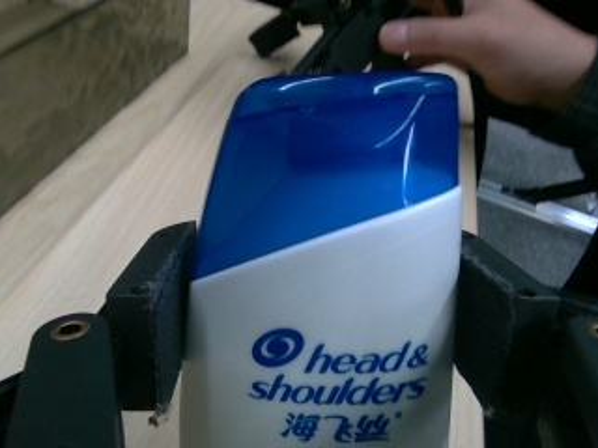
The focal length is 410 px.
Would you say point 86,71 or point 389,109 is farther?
point 86,71

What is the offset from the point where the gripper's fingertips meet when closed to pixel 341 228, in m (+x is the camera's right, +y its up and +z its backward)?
(0.005, 0.007, 0.041)

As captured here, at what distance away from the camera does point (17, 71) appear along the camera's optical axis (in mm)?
175

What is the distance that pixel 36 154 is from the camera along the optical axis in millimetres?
207

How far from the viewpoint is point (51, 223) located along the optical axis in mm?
205

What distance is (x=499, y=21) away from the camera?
0.263m

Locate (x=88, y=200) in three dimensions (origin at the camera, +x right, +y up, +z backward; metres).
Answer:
(-0.118, 0.013, -0.219)

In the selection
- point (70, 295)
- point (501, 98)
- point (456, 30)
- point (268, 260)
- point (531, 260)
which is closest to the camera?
point (268, 260)

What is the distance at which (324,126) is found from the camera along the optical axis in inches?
3.01

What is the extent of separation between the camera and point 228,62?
0.346m

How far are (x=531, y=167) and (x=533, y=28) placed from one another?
151.8 centimetres

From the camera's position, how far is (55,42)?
0.191 metres

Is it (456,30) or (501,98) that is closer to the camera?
(456,30)

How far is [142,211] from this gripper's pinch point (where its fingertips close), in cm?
14.3

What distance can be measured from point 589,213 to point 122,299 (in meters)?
1.732

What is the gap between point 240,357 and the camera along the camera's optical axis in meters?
0.077

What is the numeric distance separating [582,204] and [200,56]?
157.2cm

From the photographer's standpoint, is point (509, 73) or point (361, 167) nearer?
point (361, 167)

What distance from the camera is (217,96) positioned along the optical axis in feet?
1.019

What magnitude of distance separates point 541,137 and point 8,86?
34.0 cm

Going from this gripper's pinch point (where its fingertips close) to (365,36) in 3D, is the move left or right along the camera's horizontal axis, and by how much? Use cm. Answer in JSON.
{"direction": "right", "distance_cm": 3.9}

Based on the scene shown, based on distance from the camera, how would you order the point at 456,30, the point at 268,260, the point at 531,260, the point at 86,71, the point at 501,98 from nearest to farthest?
the point at 268,260, the point at 86,71, the point at 456,30, the point at 501,98, the point at 531,260

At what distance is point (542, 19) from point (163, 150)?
0.849 feet

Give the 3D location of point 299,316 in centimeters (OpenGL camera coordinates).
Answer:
(0.0, -1.7, -7.5)

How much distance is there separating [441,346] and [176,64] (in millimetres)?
317

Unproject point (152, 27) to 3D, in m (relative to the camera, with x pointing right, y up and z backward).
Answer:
(-0.101, 0.135, -0.271)

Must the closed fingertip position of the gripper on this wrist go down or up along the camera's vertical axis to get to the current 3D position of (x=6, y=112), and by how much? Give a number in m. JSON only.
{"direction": "up", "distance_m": 0.059}
